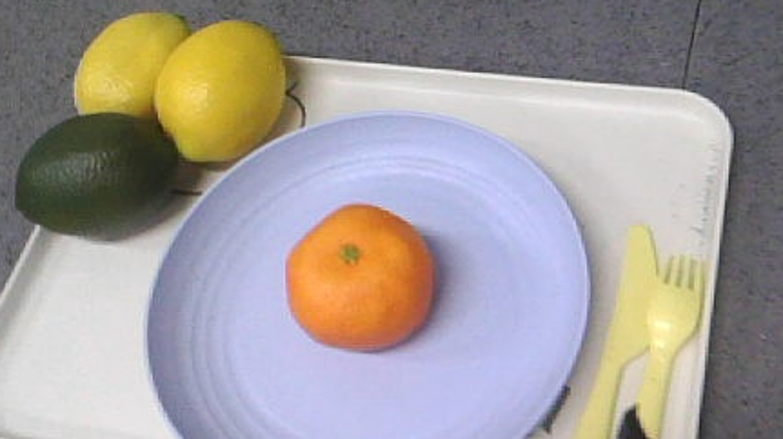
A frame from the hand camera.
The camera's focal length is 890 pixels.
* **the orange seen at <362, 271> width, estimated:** 7.0 cm.
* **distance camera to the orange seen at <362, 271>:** 41.2 cm.
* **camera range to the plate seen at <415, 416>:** 44.3 cm.
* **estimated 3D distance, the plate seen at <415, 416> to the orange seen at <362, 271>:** 8.2 cm.
